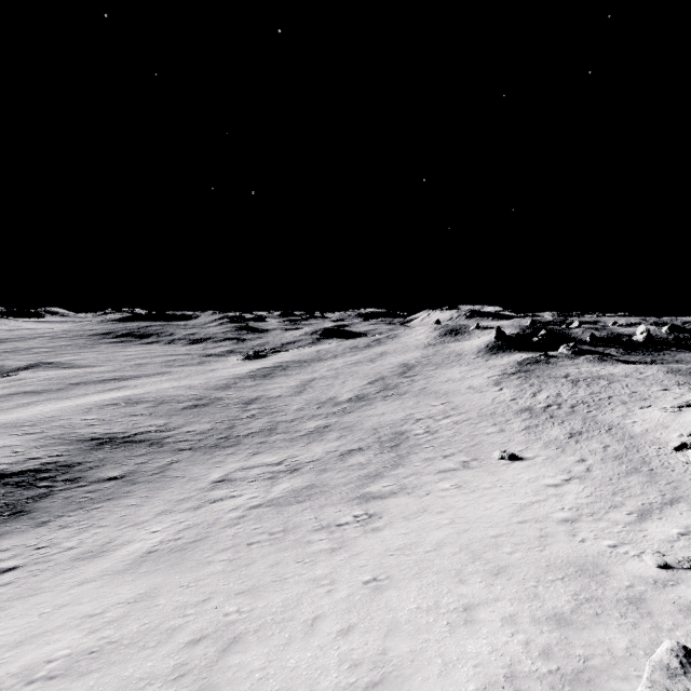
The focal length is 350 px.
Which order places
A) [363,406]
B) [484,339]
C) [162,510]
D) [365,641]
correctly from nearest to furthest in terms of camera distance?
1. [365,641]
2. [162,510]
3. [363,406]
4. [484,339]

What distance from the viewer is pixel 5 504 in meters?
21.4

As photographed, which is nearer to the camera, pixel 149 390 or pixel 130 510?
pixel 130 510

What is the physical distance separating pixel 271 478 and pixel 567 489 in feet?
60.6

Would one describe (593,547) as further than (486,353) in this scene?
No

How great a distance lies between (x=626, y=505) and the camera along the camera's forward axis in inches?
592

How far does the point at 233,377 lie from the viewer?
241ft

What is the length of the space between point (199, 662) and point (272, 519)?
959 cm

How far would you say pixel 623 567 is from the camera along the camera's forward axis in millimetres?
10492

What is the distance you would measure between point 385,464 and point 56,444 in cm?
2988

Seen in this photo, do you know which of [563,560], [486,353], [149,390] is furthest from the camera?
[486,353]

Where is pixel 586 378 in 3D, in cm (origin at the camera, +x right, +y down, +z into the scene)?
(3084, 421, 4416)

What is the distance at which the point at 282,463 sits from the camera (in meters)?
28.2

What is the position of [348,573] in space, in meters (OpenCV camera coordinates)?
(0.09, 7.94, 12.01)

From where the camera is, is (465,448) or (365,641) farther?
(465,448)

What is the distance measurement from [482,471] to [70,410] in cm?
5044

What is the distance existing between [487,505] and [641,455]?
1161 centimetres

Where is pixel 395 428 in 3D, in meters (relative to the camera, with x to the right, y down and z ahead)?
(5.14, 8.46, 35.41)

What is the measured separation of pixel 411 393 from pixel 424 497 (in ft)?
94.7

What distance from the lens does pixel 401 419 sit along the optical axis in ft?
124

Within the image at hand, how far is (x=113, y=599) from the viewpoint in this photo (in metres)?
12.3

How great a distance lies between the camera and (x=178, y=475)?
2628 cm

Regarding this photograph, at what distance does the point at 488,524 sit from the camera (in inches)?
579
